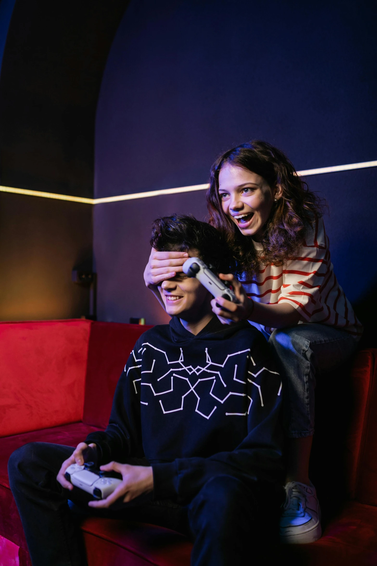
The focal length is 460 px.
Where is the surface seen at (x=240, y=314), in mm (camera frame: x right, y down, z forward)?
(121, 73, 1055)

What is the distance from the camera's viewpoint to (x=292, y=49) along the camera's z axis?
2.06m

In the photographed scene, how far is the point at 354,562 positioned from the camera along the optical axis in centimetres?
104

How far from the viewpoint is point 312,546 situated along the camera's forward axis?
3.67 ft

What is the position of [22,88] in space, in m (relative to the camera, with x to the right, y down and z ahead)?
(-0.92, -1.08, 2.54)

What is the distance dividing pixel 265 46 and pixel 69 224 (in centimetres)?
149

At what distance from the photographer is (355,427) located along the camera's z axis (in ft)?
4.66

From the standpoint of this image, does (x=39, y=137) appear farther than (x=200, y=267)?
Yes

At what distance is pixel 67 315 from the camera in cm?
284

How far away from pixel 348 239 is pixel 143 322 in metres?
1.26

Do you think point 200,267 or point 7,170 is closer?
point 200,267

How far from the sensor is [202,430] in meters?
1.18

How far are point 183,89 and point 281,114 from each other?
2.18 feet

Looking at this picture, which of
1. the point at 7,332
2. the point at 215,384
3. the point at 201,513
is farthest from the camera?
the point at 7,332

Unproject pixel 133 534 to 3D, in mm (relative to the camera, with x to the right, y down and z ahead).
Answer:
(-139, 635, 1149)

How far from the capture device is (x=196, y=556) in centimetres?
91

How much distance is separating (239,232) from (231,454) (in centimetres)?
77

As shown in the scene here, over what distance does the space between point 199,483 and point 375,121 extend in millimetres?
1554

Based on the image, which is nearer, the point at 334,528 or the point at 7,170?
the point at 334,528

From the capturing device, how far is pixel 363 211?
1874 mm

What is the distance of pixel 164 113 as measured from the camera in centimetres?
258

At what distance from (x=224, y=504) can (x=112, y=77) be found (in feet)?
8.67

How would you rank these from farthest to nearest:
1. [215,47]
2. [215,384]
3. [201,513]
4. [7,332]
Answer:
1. [215,47]
2. [7,332]
3. [215,384]
4. [201,513]
